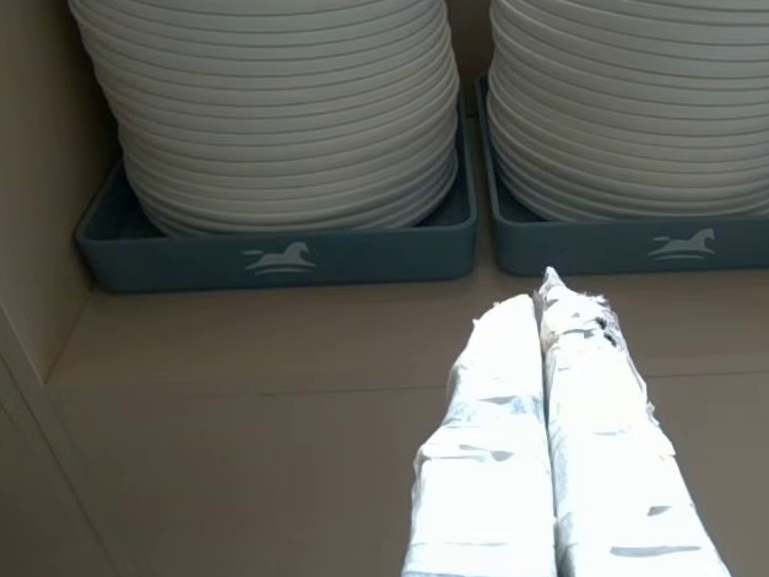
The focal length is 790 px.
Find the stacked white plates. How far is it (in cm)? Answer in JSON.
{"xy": [275, 60], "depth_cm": 43.6}
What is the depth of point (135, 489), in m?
0.511
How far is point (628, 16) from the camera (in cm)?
43.8
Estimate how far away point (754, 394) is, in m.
0.484
